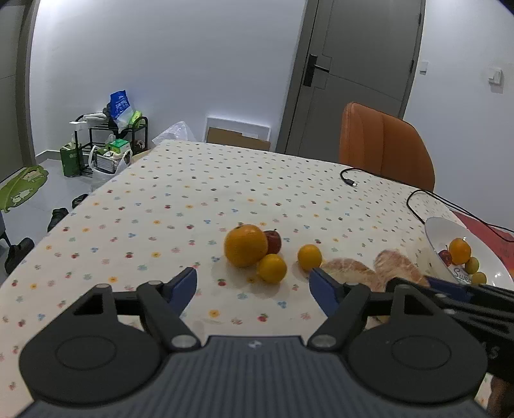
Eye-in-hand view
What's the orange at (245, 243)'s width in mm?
The width of the orange at (245, 243) is 38 mm.
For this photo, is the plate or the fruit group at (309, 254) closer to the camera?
Between the plate and the fruit group at (309, 254), the lens is nearest to the fruit group.
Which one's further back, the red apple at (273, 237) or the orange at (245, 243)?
Given the red apple at (273, 237) and the orange at (245, 243), the farther one from the lens is the red apple.
